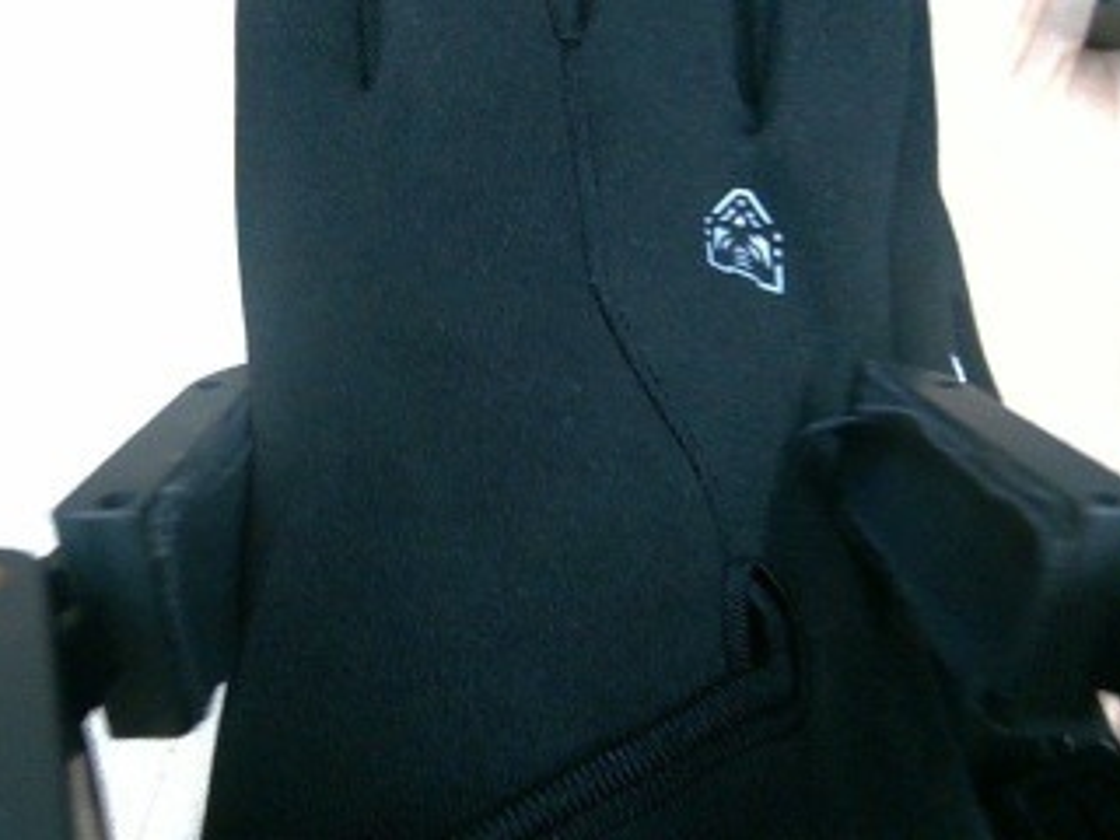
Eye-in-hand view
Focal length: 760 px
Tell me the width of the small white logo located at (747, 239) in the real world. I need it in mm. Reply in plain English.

The real width of the small white logo located at (747, 239) is roughly 10 mm.

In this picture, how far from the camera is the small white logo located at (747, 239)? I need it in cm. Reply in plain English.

The camera sees the small white logo located at (747, 239) at a depth of 9.8 cm.

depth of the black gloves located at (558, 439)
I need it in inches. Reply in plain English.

The z-distance from the camera to the black gloves located at (558, 439) is 3.4 in.

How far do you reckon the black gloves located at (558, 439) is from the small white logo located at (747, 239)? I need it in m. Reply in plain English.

A straight line from the black gloves located at (558, 439) to the small white logo located at (747, 239) would be 0.037 m long.

